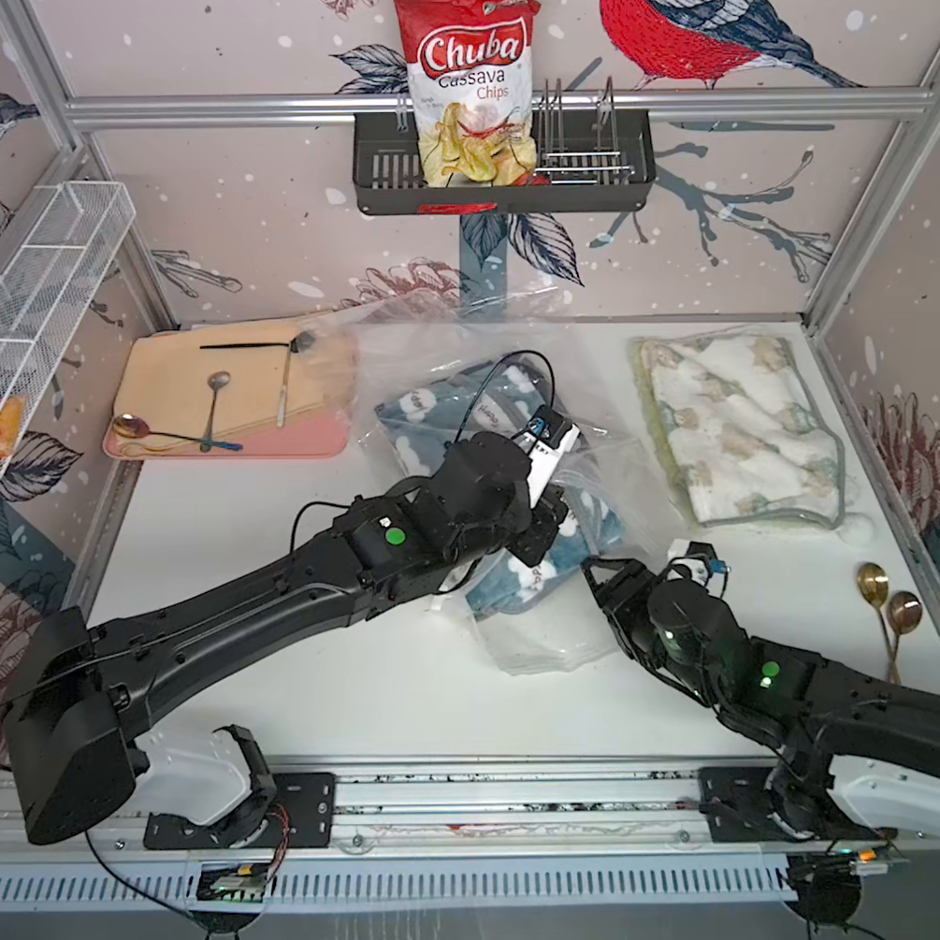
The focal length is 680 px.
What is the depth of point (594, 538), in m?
0.868
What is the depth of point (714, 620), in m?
0.611
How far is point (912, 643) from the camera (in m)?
0.870
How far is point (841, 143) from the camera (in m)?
1.048
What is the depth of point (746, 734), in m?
0.615
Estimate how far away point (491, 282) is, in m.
1.233
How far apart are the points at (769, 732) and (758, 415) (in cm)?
54.3
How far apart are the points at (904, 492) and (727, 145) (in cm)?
59.9
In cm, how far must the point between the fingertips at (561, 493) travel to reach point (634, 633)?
16.8
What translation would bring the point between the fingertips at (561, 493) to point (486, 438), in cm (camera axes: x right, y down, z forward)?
-8.9, -7.5, -16.8
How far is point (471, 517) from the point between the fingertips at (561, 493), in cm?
20.8
